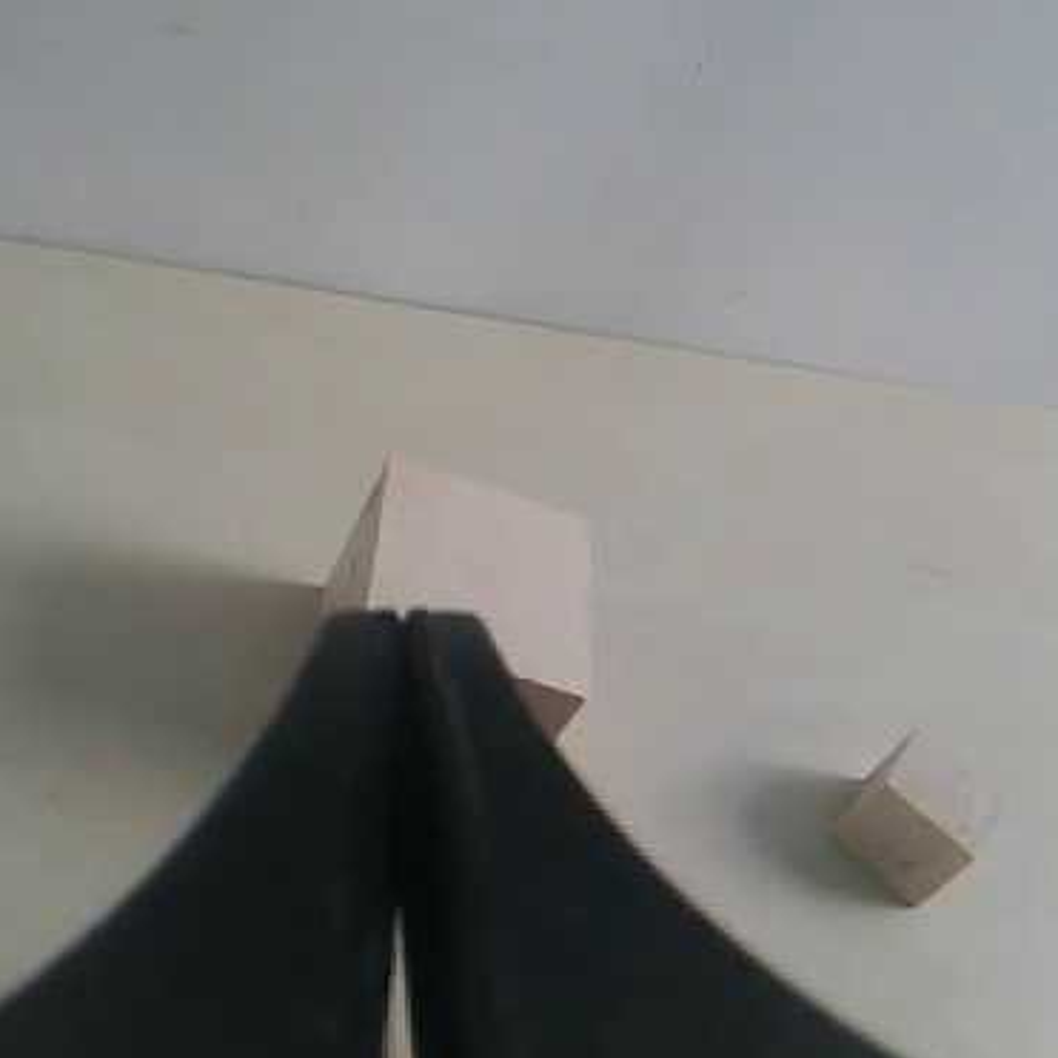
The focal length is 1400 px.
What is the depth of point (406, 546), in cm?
47.6
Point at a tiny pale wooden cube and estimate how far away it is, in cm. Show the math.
Location: (913, 825)
Edges: (869, 869), (966, 772)
Apparent size = sqrt((966 - 869)**2 + (869 - 772)**2) = 137 px
Real size ~ 5.3 cm
Distance = focal length * real size / apparent size = 1400 * 5.3 / 137 = 54.2 cm
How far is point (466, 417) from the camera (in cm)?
65.9
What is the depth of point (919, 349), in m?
0.80
